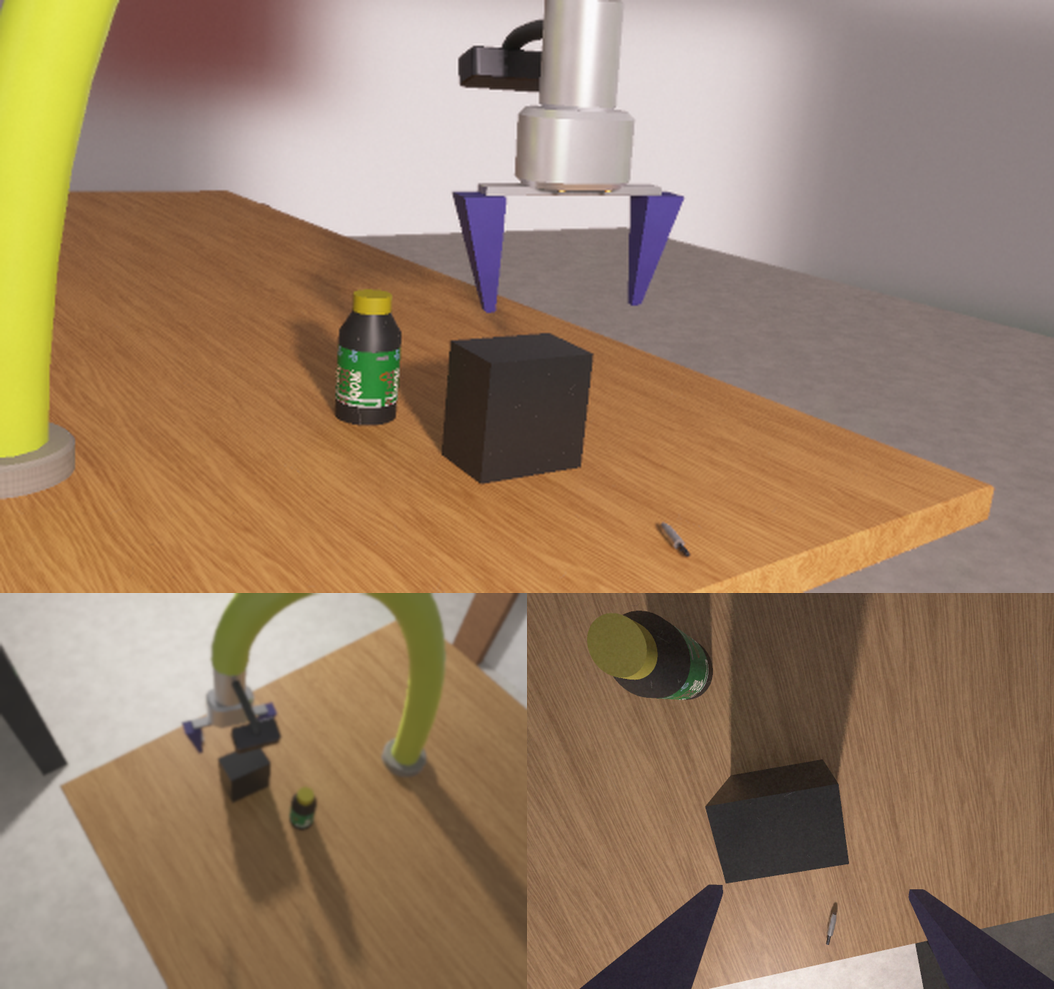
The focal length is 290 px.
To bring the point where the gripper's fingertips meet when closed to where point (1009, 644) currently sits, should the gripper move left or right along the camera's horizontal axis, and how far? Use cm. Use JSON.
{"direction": "right", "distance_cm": 16.7}

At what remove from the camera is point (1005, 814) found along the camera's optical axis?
28.5 cm

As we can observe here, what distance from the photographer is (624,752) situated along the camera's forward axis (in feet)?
0.87

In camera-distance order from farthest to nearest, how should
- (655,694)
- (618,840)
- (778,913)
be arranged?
1. (778,913)
2. (618,840)
3. (655,694)

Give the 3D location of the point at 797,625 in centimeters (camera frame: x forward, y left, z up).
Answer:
(23.8, -0.6, 13.3)

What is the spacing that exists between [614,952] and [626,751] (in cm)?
22.8

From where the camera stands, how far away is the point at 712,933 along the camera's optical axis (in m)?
0.32

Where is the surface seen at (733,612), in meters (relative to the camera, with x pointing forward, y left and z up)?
(0.235, 0.045, 0.141)

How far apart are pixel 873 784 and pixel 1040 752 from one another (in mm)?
153

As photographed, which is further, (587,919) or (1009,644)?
(587,919)

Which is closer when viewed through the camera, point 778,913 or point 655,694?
point 655,694

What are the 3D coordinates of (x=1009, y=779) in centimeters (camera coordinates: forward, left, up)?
(27.5, -20.4, 1.1)

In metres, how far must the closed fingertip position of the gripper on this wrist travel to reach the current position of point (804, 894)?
0.15

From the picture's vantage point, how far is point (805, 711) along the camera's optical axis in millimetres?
257

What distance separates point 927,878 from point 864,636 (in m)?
0.24

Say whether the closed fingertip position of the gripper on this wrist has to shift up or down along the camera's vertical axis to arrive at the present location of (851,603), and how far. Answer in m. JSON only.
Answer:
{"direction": "up", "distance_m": 0.205}

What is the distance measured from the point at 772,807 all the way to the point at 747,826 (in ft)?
0.07

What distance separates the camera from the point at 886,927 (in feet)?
1.05

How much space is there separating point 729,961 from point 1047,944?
1.55 m

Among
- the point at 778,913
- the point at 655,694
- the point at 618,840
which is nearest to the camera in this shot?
the point at 655,694

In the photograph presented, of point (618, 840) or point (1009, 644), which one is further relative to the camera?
point (618, 840)

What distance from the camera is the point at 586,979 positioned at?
337 millimetres

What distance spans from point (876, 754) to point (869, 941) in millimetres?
206

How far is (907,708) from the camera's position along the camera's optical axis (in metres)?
0.26

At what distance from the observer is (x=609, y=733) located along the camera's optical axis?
0.854ft

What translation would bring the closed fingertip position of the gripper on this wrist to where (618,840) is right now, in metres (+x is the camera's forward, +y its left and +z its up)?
(0.122, 0.182, 0.008)

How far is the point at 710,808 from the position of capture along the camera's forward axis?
0.19 metres
